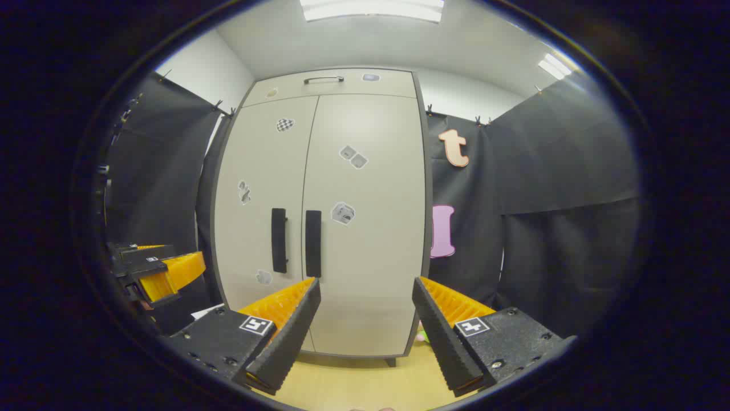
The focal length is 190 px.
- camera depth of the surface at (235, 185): 35 cm
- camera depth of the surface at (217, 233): 33 cm
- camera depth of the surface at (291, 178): 36 cm
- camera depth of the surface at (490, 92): 98 cm
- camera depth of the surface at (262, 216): 35 cm
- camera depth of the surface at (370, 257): 35 cm
